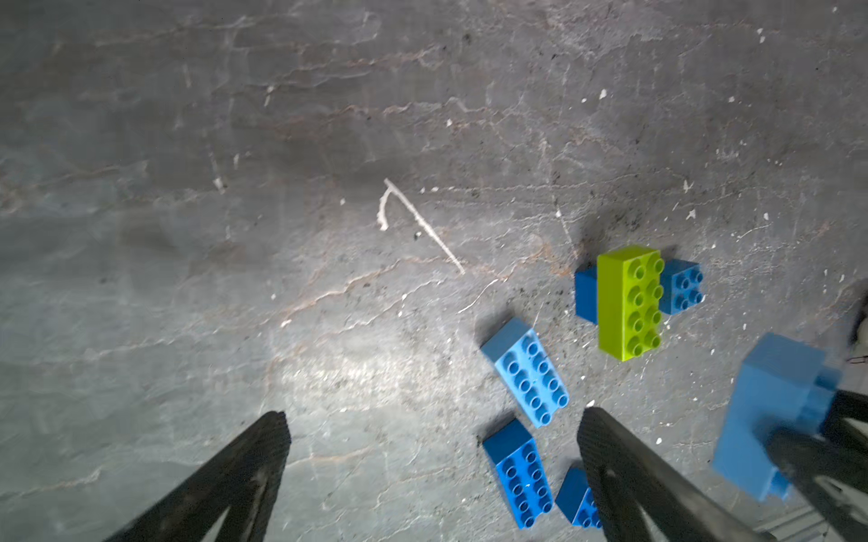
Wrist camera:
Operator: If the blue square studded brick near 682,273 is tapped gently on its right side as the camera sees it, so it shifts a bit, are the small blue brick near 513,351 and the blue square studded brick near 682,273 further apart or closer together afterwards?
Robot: closer together
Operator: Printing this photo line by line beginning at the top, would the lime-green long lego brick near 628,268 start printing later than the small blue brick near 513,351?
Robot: no
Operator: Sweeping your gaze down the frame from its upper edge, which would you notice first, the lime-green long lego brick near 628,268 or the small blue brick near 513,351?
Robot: the lime-green long lego brick
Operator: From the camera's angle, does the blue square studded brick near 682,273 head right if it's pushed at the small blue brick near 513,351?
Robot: no
